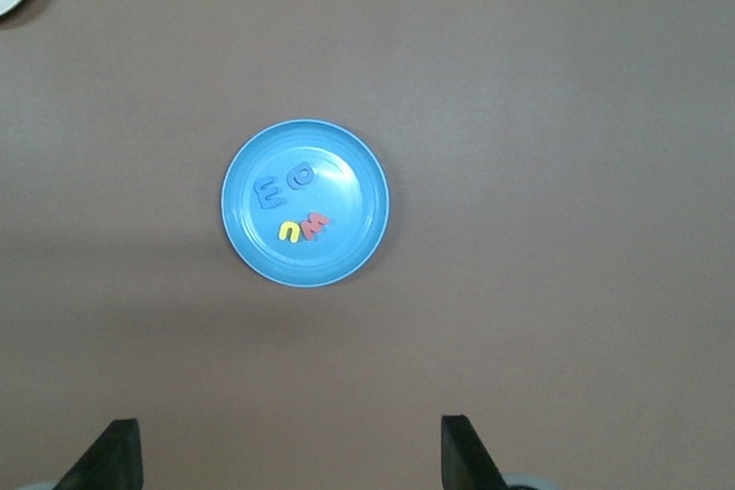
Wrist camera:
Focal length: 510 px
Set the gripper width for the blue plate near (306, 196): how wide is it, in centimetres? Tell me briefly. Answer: roughly 19.6 centimeters
